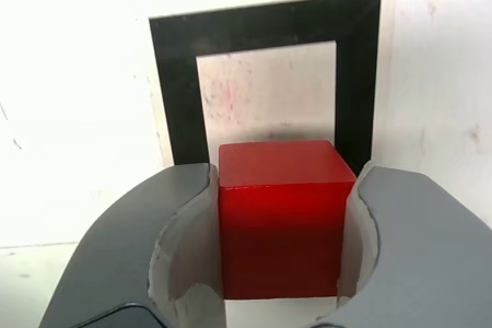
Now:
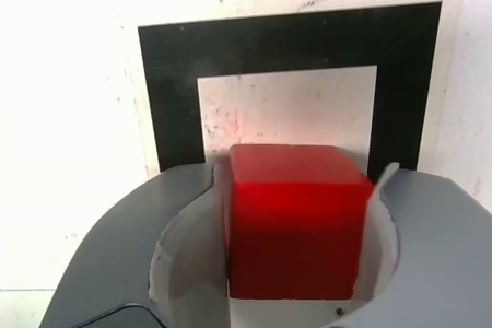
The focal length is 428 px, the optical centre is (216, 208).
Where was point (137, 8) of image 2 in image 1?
[145, 0]
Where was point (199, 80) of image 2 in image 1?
[198, 58]
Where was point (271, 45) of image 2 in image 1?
[253, 29]
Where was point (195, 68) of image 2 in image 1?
[194, 49]
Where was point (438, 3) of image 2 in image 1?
out of view
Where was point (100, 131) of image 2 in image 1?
[119, 104]
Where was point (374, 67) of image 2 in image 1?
[333, 43]
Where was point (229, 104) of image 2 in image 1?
[221, 77]
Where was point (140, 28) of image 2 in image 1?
[151, 20]
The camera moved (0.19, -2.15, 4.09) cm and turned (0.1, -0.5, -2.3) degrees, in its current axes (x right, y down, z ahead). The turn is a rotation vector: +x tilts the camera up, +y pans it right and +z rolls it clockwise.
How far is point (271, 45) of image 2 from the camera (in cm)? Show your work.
Match in image 1: (253, 29)
Lens distortion: small
Corrected for the turn = (253, 29) rotated by (-0.1, 0.5, 2.3) degrees = (264, 31)
Shift in y = 31 - 45 = -14 px
Pixels from centre = 31 - 208 = -177 px
Depth = (focal length * move down - pixels from centre * move ahead) / shift = (428 * (-2.15) - (-177) * 4.09) / (-14) = (-920.2 - (-723.93)) / (-14) = -196.27 / (-14) = 14.0 cm
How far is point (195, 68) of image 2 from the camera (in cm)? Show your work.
Match in image 1: (194, 49)
Lens distortion: small
Corrected for the turn = (194, 49) rotated by (-0.1, 0.5, 2.3) degrees = (204, 49)
Shift in y = 49 - 68 = -19 px
Pixels from centre = 49 - 208 = -159 px
Depth = (focal length * move down - pixels from centre * move ahead) / shift = (428 * (-2.15) - (-159) * 4.09) / (-19) = (-920.2 - (-650.31)) / (-19) = -269.89 / (-19) = 14.2 cm
